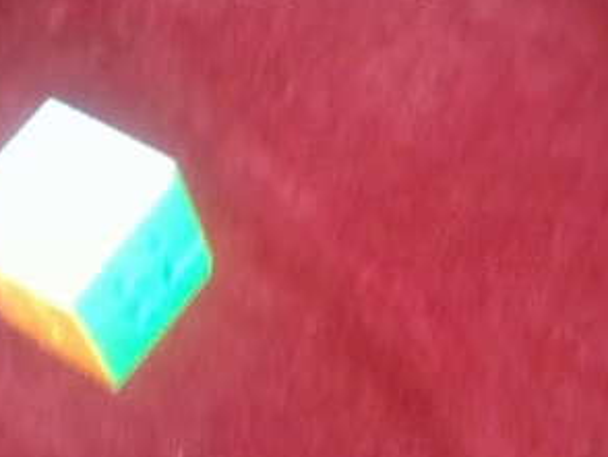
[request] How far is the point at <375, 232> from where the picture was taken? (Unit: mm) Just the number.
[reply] 442
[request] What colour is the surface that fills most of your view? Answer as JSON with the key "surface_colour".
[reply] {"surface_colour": "red"}
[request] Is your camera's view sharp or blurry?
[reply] The view is blurry, with soft edges and little fine detail.
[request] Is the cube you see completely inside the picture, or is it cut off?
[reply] It is slightly cut off at the left edge of the picture.
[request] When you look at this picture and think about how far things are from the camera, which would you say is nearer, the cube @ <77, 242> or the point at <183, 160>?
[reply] cube @ <77, 242>
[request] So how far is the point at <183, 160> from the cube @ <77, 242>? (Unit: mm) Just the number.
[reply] 94
